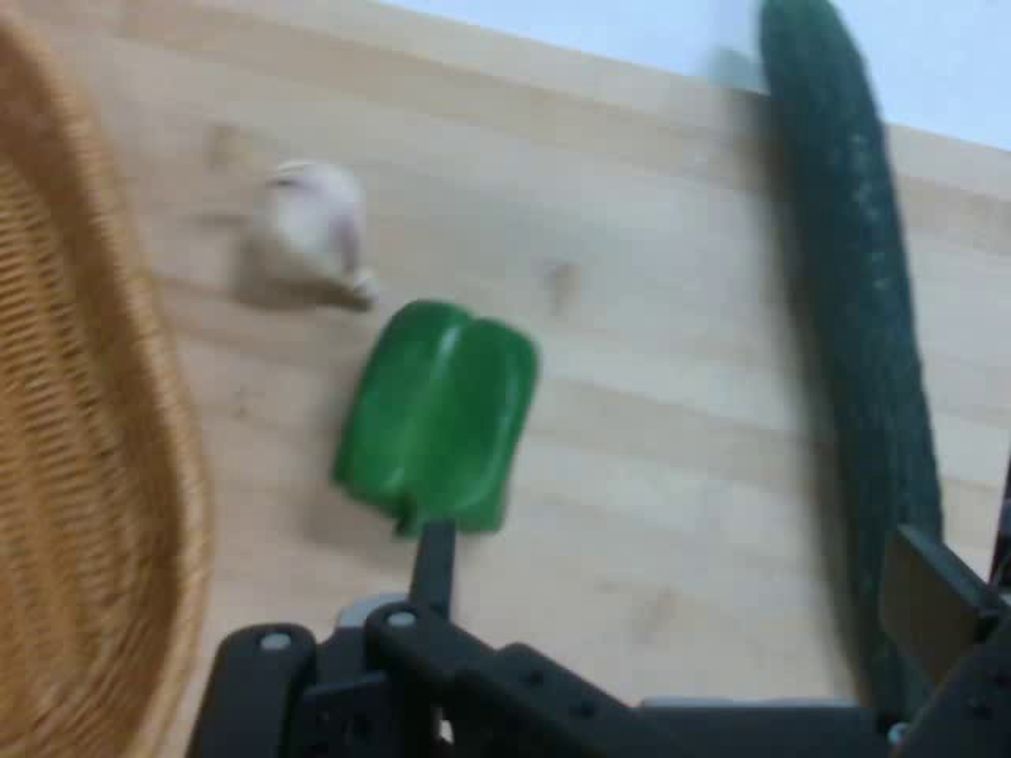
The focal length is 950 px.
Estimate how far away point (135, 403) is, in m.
0.353
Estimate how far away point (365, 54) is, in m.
0.403
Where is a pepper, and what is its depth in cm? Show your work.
Position in the image: (444, 395)
Edges: (408, 534), (462, 308)
Size in pixels = sqrt((462 - 408)^2 + (534 - 308)^2) = 232 px
Real size ≈ 8.4 cm
Depth = focal length * real size / size in pixels = 950 * 8.4 / 232 = 34.4 cm
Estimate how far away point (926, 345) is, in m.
0.385
